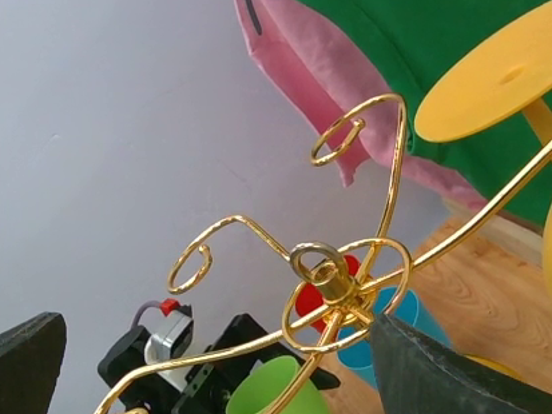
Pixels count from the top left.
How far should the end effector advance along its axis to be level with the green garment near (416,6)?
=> Around 34.7 cm forward.
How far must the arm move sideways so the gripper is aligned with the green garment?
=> 15.1 cm to the right to line up with the green garment.
